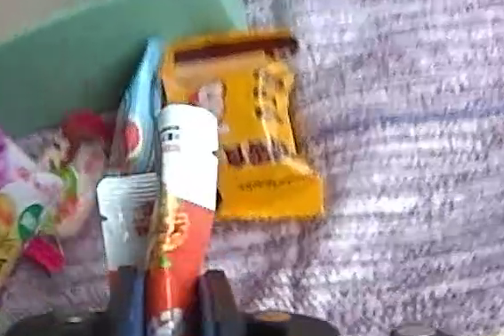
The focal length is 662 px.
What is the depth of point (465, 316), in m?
0.180
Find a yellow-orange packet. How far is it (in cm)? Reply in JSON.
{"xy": [252, 125], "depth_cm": 22.1}
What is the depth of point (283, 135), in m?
0.223
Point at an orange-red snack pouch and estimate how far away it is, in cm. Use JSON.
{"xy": [178, 231], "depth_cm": 14.1}
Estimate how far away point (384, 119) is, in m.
0.226
